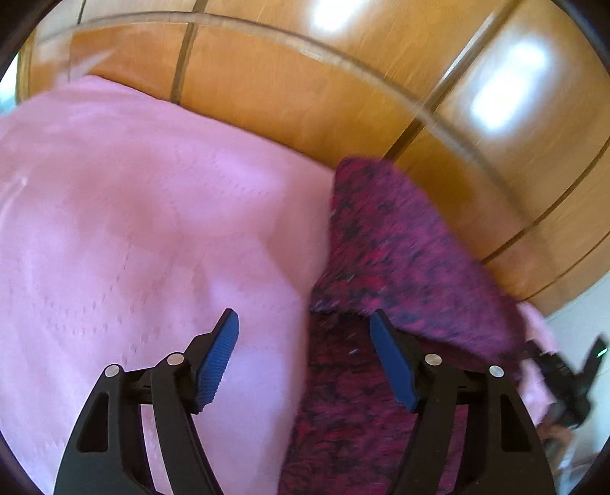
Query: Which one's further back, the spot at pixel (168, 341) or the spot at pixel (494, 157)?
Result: the spot at pixel (494, 157)
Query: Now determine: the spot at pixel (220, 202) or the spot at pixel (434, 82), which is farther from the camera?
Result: the spot at pixel (434, 82)
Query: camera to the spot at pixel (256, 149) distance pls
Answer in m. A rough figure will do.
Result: 0.30 metres
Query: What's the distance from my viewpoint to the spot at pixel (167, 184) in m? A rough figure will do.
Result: 0.19 metres
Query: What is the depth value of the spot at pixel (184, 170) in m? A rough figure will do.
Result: 0.22 metres
